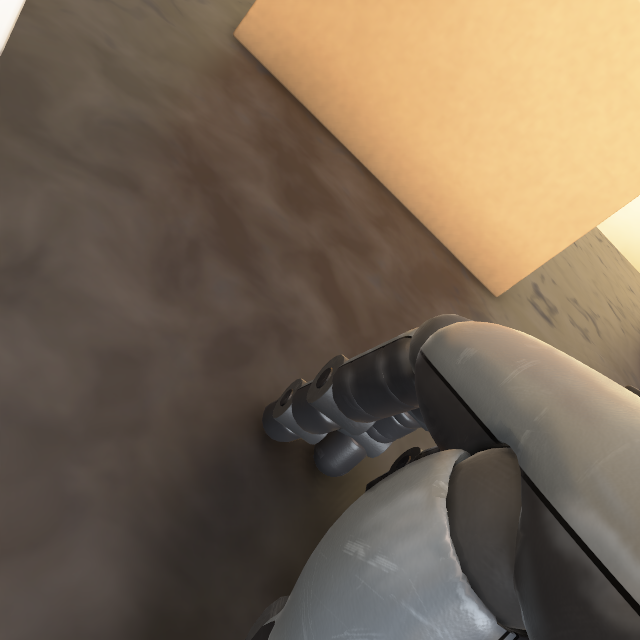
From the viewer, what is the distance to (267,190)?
1.031 feet

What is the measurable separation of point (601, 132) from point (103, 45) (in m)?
0.289

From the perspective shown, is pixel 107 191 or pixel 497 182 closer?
pixel 107 191

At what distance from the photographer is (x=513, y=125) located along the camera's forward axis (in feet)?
1.259

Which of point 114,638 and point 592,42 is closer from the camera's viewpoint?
point 114,638

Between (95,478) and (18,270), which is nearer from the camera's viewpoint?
(95,478)

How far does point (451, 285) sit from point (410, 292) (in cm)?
5.9

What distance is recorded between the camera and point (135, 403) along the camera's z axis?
0.608ft

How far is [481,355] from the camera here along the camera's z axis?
0.109 meters

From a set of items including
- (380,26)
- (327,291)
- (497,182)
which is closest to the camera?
(327,291)

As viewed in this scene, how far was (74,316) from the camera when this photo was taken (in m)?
0.189

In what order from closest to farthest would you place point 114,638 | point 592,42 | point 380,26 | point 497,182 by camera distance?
point 114,638 → point 592,42 → point 380,26 → point 497,182

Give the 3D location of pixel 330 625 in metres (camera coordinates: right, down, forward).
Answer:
(0.002, 0.044, 0.088)

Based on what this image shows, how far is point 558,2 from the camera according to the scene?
0.344m

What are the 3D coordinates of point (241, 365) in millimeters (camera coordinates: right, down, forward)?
(-29, 17, 226)

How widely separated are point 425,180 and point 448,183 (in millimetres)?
16

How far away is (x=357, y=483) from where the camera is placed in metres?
0.231

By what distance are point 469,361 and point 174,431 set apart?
111 mm

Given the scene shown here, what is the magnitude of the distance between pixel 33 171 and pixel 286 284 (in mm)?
112

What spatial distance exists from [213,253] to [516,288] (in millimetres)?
315

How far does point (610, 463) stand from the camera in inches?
2.79

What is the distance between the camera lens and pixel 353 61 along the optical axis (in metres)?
0.389

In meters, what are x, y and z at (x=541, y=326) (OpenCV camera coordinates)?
(0.175, 0.005, 0.481)
